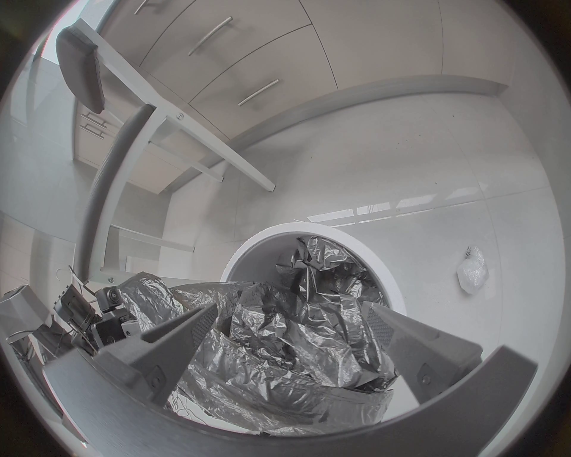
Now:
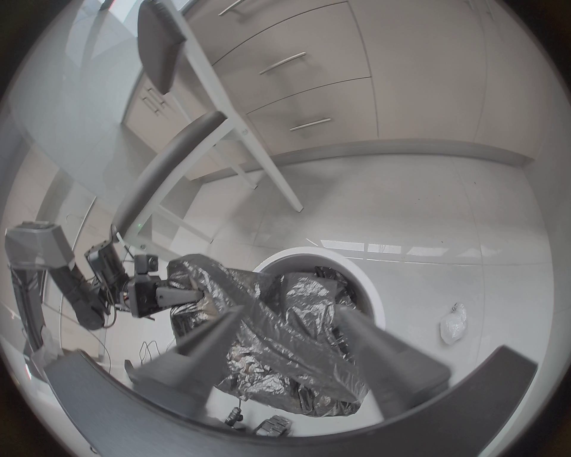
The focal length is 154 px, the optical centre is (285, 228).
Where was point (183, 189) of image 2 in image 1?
[153, 205]
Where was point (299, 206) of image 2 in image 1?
[270, 186]
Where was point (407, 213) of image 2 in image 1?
[390, 162]
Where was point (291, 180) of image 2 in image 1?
[257, 160]
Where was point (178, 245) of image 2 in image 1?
[164, 265]
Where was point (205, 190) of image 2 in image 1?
[175, 200]
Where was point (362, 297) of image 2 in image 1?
[367, 269]
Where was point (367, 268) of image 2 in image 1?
[362, 233]
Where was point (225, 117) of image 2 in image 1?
[152, 109]
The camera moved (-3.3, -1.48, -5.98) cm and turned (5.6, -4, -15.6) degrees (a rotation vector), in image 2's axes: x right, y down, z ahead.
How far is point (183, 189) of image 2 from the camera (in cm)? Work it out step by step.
In image 1: (153, 205)
Lens distortion: too large to triangulate
Estimated depth ≈ 102.1 cm
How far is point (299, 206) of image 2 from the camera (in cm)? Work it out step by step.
In image 1: (270, 186)
Lens distortion: small
Without the rotation = (270, 186) rotated by (-5.6, 4, 15.6) degrees = (290, 201)
Shift in x = 290 − 299 = -9 px, too small to triangulate
Estimated depth ≈ 58.3 cm
